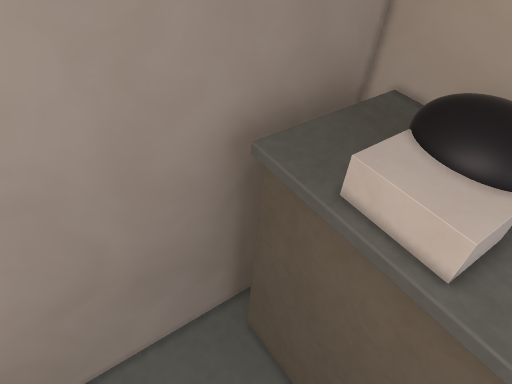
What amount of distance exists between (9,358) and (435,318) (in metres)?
1.302

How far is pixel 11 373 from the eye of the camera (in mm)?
1286

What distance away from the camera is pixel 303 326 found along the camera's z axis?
136.6 centimetres

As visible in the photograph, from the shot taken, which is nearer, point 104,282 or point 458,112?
point 458,112

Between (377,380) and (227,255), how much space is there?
0.801 m

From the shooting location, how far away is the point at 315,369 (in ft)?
4.644

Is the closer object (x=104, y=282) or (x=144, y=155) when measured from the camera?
(x=144, y=155)

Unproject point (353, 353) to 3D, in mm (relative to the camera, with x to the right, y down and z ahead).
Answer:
(300, 497, 1154)

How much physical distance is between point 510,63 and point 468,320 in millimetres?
784

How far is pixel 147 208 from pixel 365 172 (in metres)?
0.700

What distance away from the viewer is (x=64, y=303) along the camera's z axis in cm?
123.8

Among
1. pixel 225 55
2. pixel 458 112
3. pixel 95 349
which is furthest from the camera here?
pixel 95 349

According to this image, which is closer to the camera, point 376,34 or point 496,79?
point 496,79

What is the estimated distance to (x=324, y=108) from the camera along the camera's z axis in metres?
1.460

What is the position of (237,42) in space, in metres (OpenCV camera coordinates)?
(-0.051, -0.413, 1.037)

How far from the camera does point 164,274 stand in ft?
4.848

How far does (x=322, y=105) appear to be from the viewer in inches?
56.74

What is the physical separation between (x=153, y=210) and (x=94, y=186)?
0.772ft

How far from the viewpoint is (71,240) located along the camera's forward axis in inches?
43.29

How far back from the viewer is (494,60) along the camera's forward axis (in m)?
1.114

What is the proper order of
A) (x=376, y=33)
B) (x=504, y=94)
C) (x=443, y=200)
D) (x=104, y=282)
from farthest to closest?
(x=376, y=33) > (x=104, y=282) > (x=504, y=94) > (x=443, y=200)

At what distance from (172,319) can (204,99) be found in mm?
1091

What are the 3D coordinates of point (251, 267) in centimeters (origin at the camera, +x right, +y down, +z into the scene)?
(-2.3, 38.0, 188.8)
